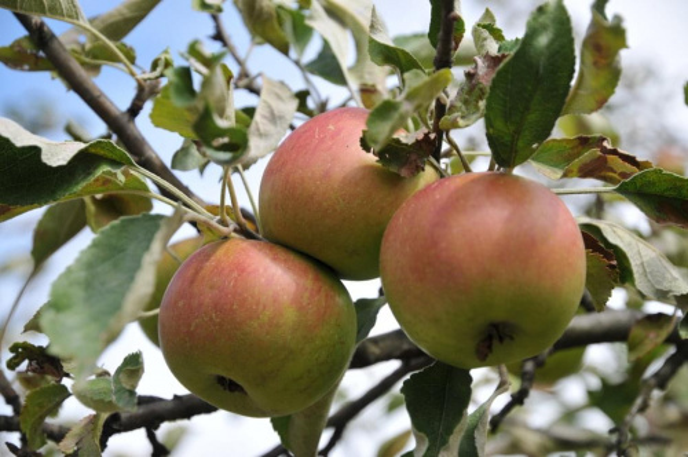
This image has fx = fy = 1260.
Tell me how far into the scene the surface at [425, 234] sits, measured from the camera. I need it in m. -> 0.441m.
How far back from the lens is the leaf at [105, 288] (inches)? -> 16.3in.
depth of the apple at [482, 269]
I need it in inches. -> 16.8in.
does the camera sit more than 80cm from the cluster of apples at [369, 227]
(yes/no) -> No.
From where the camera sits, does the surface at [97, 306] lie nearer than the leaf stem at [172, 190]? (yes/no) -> Yes.
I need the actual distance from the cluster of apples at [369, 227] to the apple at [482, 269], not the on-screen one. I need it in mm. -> 73mm.
